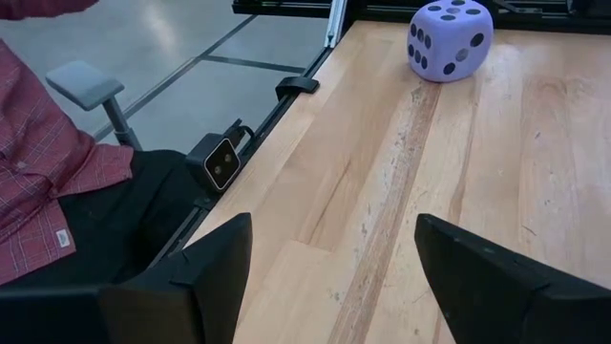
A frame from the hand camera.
(1) how about the spot at pixel (399, 284), is it farther than 0.1 metres from the camera
Return JSON.
Solution: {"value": true}
(2) closer one? the spot at pixel (503, 298) / the spot at pixel (422, 183)
Return JSON.
Solution: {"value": "spot at pixel (503, 298)"}
(3) The spot at pixel (20, 104) is how far from the spot at pixel (274, 174) (metres)? Return JSON.
Solution: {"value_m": 0.482}
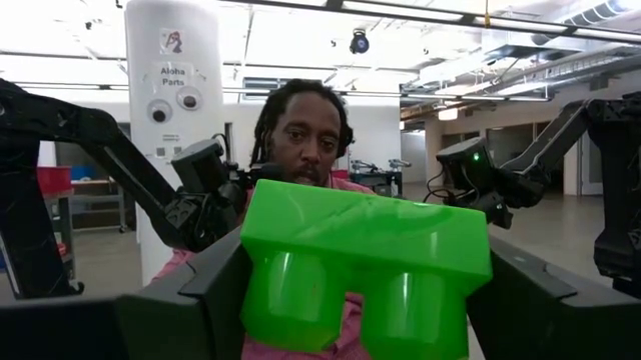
(4) how about the spot at pixel (195, 278), is it farther than 0.03 metres from the camera
Return JSON.
Solution: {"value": true}
(5) closer one? the spot at pixel (296, 113) / the spot at pixel (351, 78)
Return JSON.
Solution: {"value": "spot at pixel (296, 113)"}
(6) The spot at pixel (170, 102) is how far from the spot at pixel (56, 196) (metres)? Return JSON.
Solution: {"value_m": 1.136}
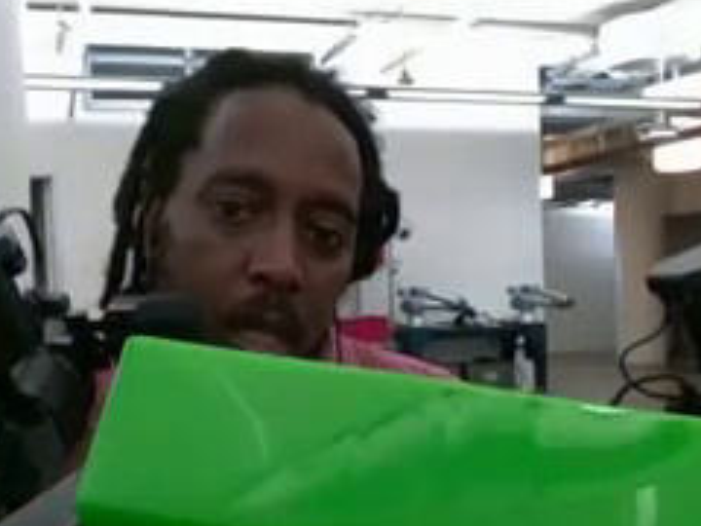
(7) how about the spot at pixel (422, 302), is it farther than 6 metres from the camera
Return JSON.
Solution: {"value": false}
(8) closer one? the spot at pixel (588, 194) / the spot at pixel (240, 483)
Return JSON.
Solution: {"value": "spot at pixel (240, 483)"}
(9) The spot at pixel (4, 21) is how far from the spot at pixel (489, 267) (metres)? Return JSON.
Solution: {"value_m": 3.313}
